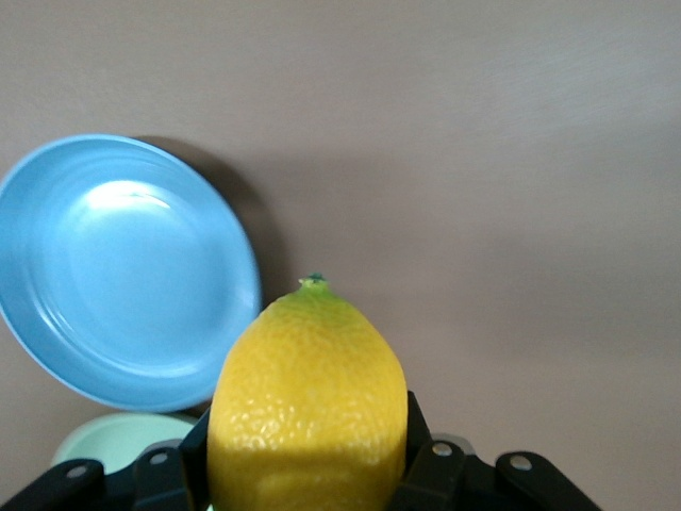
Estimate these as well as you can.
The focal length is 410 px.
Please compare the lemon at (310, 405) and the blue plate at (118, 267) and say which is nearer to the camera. lemon
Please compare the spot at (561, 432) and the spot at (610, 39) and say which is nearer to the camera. spot at (610, 39)
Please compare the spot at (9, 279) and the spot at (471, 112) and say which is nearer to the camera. spot at (471, 112)
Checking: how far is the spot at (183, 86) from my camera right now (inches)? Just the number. 10.2
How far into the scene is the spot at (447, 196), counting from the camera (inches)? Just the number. 10.1
